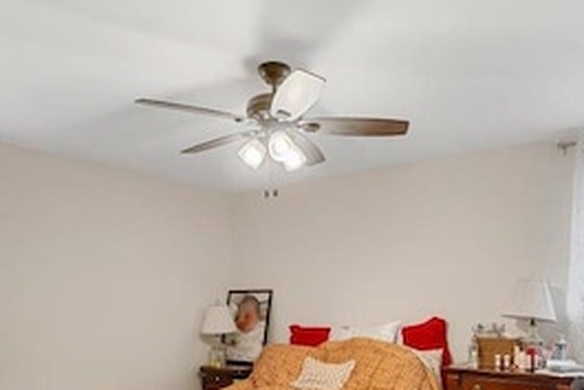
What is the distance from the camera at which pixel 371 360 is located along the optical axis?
3.71 m

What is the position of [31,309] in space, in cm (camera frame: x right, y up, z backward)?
(-189, -87, -401)

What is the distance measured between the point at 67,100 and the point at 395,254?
2.60m

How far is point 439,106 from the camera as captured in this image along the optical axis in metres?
3.28

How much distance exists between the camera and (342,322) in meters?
4.63

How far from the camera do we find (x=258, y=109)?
8.79 feet

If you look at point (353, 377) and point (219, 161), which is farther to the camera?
point (219, 161)

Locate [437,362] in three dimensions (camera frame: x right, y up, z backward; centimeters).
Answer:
(108, -125, -378)

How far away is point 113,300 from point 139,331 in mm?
370

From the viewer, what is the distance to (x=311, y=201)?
5029mm

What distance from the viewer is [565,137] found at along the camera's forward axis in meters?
3.73

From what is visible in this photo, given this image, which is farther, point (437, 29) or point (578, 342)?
point (578, 342)

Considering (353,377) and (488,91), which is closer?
(488,91)

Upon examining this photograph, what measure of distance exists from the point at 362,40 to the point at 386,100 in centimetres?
72

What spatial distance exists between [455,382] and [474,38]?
2227 millimetres

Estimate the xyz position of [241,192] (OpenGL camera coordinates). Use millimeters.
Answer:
(-491, -31, -5600)

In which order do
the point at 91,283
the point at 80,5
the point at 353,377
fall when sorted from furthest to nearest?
the point at 91,283
the point at 353,377
the point at 80,5

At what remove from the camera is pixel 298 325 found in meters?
4.88

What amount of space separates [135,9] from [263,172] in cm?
258

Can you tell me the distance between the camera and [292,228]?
5152 mm

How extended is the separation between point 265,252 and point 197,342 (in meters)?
1.10

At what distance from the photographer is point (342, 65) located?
274 centimetres

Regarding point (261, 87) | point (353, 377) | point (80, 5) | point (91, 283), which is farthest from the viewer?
point (91, 283)
